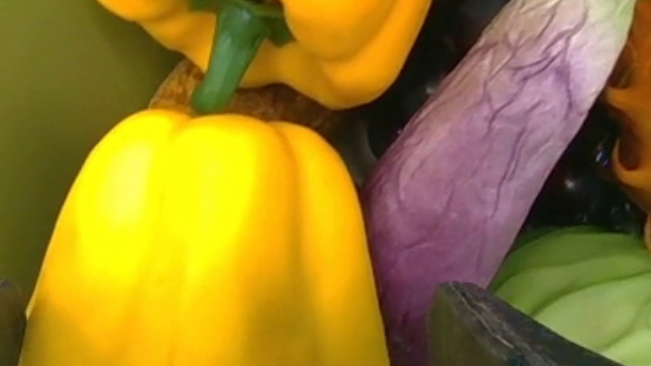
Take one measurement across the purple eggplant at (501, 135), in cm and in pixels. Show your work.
Physical span ≈ 3.0 cm
Opposite edges: (433, 95), (553, 166)
Apparent span = √((553 - 433)² + (166 - 95)²) = 139 px
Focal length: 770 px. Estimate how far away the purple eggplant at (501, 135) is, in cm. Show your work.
Depth = focal length × physical span / apparent span = 770 × 3.0 / 139 = 16.6 cm
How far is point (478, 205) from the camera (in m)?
0.16
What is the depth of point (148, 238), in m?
0.14
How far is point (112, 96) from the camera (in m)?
0.19
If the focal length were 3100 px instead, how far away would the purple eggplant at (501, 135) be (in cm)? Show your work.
Depth = focal length × physical span / apparent span = 3100 × 3.0 / 139 = 66.9 cm
